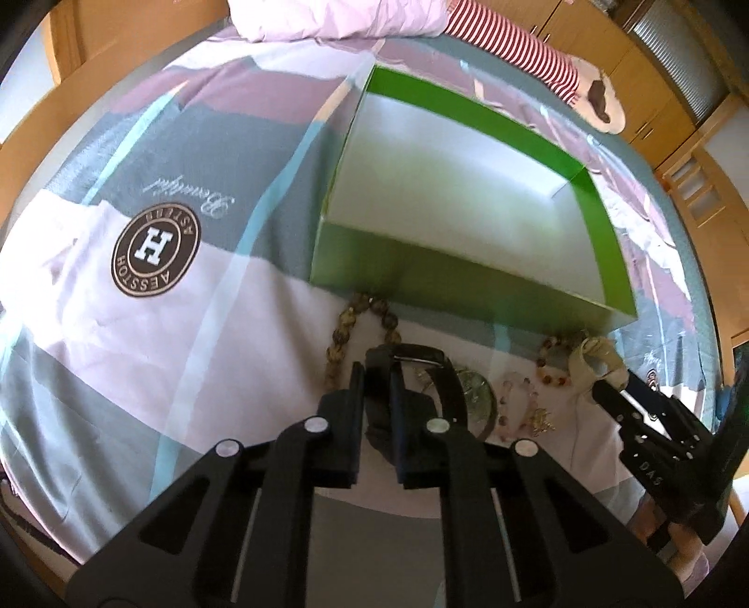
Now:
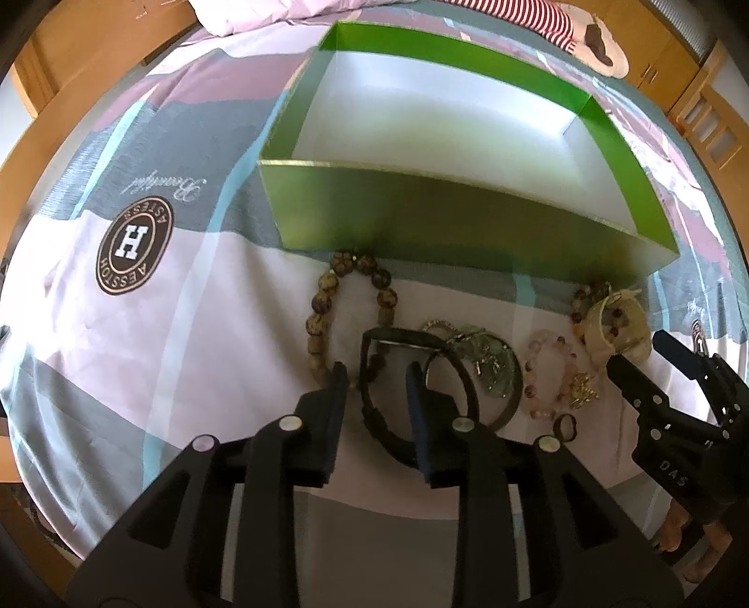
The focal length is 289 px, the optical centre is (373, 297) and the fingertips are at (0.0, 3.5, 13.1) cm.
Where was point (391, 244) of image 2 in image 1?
[399, 291]
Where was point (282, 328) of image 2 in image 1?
[304, 352]
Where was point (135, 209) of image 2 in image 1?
[158, 213]
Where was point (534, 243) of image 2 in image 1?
[516, 304]
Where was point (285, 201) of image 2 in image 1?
[321, 248]
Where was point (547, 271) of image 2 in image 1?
[522, 323]
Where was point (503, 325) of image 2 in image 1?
[482, 366]
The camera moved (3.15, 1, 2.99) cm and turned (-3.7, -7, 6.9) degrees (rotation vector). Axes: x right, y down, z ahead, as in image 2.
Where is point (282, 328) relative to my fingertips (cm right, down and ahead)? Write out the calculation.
Same point in image 1: (304, 352)
Lens distortion: small
With the camera's turn undone = (304, 352) rotated by (3.7, 7, -6.9) degrees = (347, 338)
Disparity in x = 347 − 282 = 65 px
Pixels from centre = 347 − 373 = -26 px
Depth = (focal length × move right − pixels from centre × move ahead) / disparity = (289 × 3.15 − (-26) × 2.99) / 65 = (910.35 − (-77.74)) / 65 = 988.09 / 65 = 15.2 cm
Right of the camera ≈ -5.0 cm
Down from the camera ≈ 1.7 cm
From the fingertips = (right, down, depth) − fingertips = (-5.0, 1.7, 15.2) − (0.0, 3.5, 13.1) = (-5.0, -1.8, 2.1) cm
Would closing now pinch that exact spot? no
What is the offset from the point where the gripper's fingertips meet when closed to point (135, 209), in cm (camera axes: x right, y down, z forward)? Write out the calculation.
Same point in image 1: (158, 213)
Lens distortion: too large to triangulate
Estimated depth ≈ 16.4 cm
Right of the camera ≈ -19.2 cm
Down from the camera ≈ -7.1 cm
From the fingertips = (right, down, depth) − fingertips = (-19.2, -7.1, 16.4) − (0.0, 3.5, 13.1) = (-19.2, -10.6, 3.3) cm
Would closing now pinch that exact spot? no
